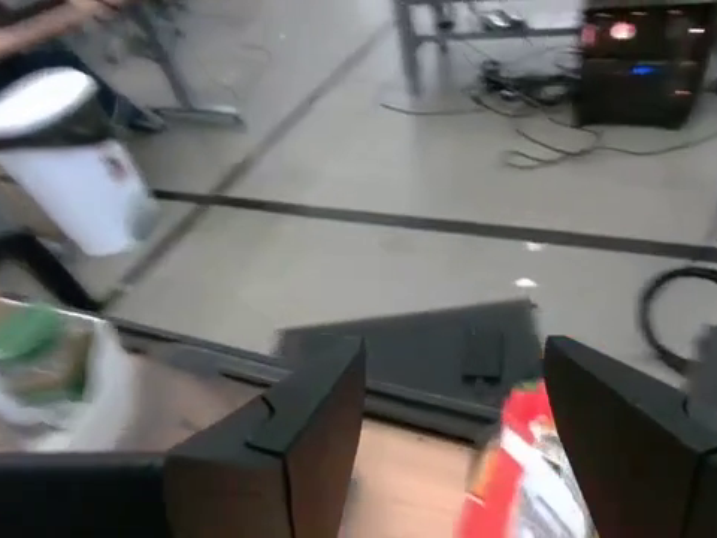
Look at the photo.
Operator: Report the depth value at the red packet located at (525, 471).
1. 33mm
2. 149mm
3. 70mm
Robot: 2.
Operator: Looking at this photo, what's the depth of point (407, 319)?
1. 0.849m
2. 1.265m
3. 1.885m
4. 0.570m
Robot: 1.
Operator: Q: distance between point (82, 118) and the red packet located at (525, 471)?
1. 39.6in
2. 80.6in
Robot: 2.
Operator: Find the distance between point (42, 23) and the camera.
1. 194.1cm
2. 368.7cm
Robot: 1.
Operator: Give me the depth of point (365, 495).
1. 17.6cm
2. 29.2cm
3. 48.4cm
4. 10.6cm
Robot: 2.
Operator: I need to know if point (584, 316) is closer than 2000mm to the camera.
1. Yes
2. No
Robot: 1.
